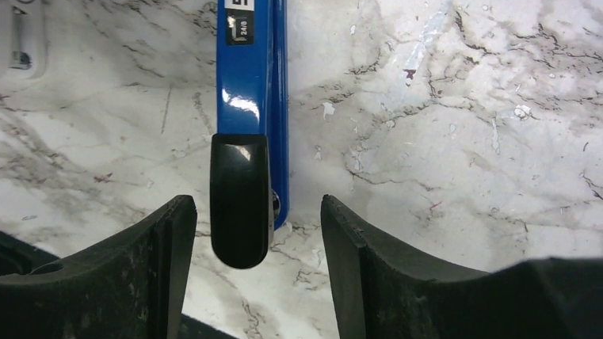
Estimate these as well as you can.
Suppose you drive the end effector forward by 0.04 m. Would you still come up short of the blue stapler?
Answer: no
how far left or right do the fingers have to go to be in line with the blue stapler
Answer: left by 0.003 m
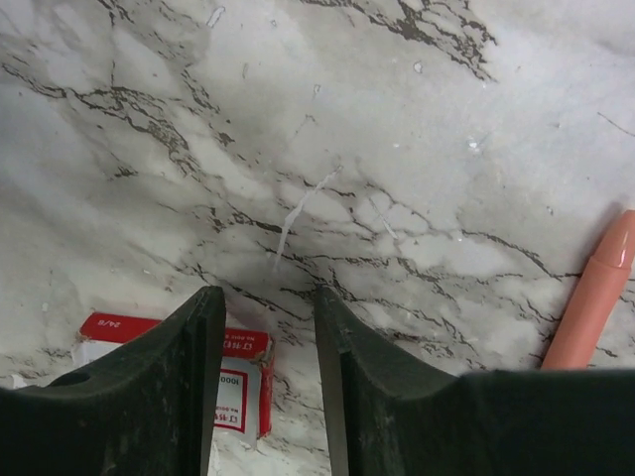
how far left or right do the fingers have to go to be in line with the orange pen
Answer: right by 0.103 m
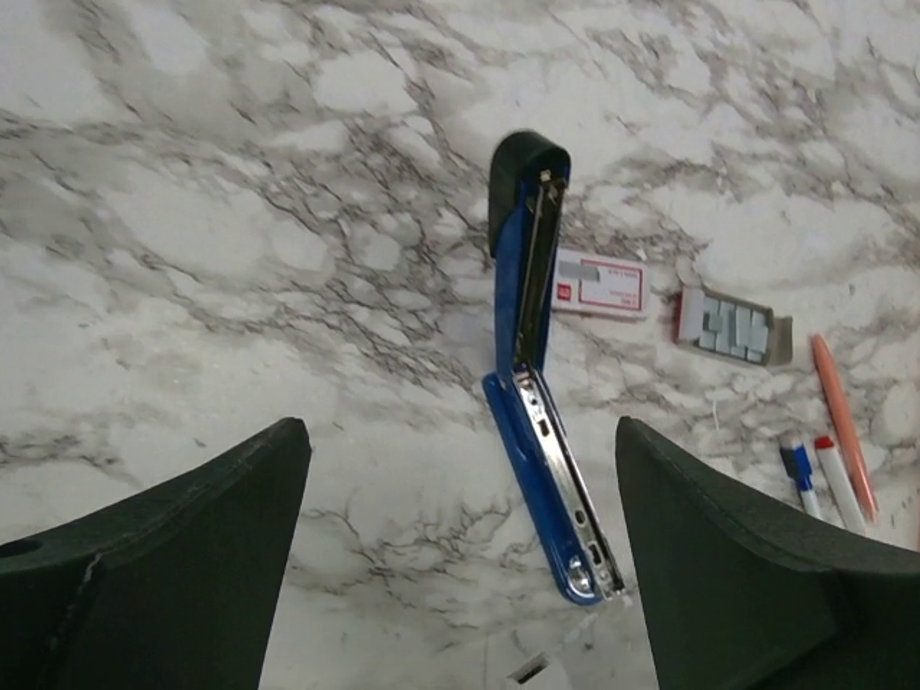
how far left or right do the fingers have to go to be in line with the orange pen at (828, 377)
Answer: right by 0.253 m
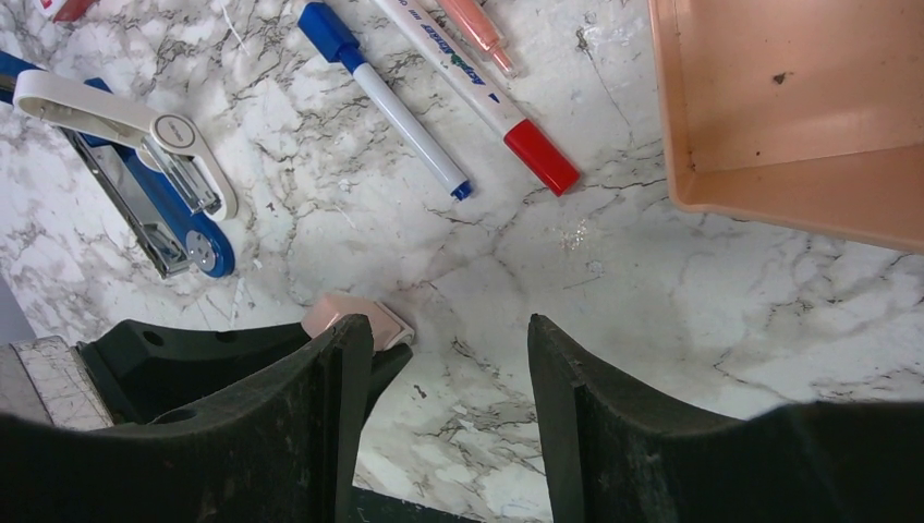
how far left or right do the fingers have to go to be in line with the blue cap at (325, 29)
Answer: left by 0.053 m
